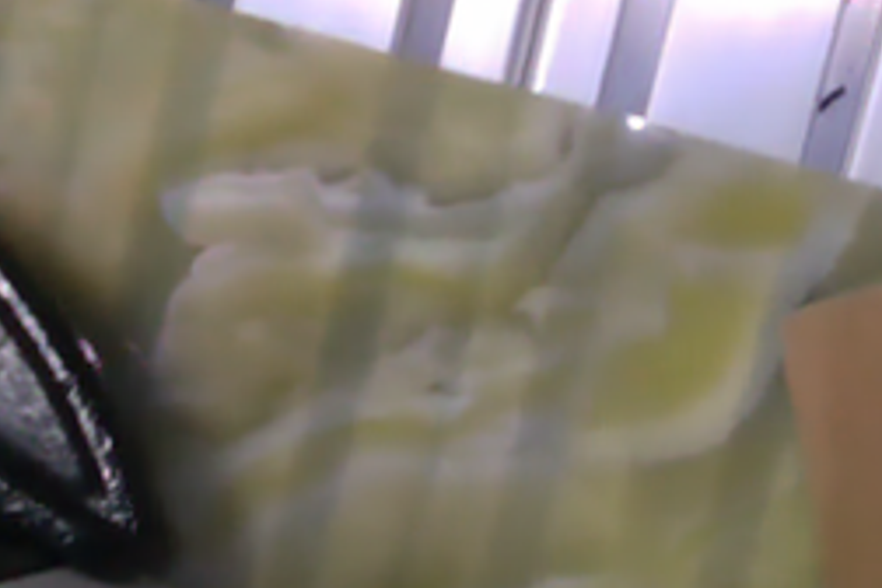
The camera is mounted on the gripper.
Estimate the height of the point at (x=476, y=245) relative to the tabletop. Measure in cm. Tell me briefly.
Its height is 0.0 cm.

